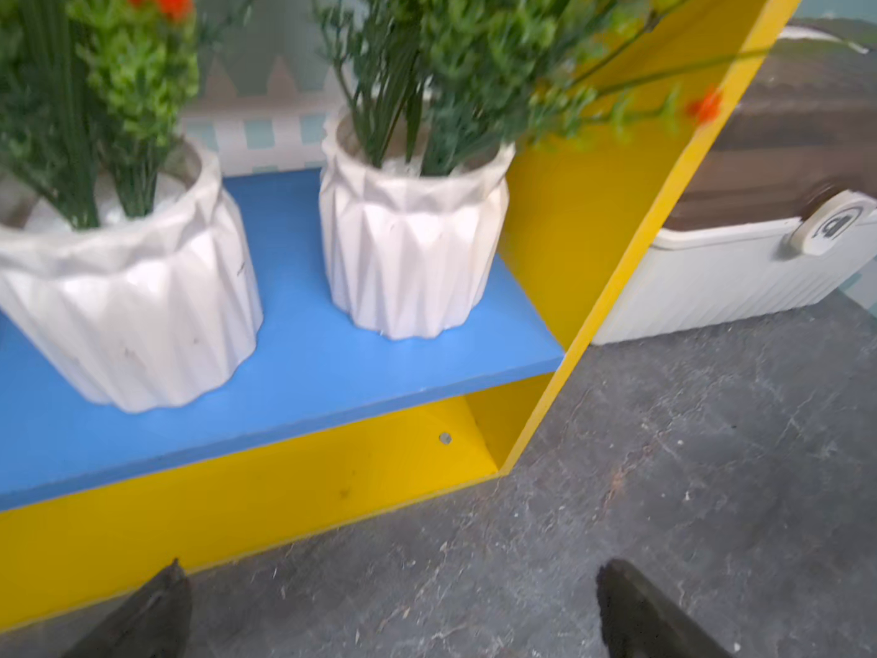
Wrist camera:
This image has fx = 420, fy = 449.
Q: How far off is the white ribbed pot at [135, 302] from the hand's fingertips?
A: 12.0 cm
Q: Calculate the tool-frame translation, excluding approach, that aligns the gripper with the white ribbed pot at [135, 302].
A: 8.8 cm left and 3.9 cm up
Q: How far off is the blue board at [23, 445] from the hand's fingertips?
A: 16.9 cm
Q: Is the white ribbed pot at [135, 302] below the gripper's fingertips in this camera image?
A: no
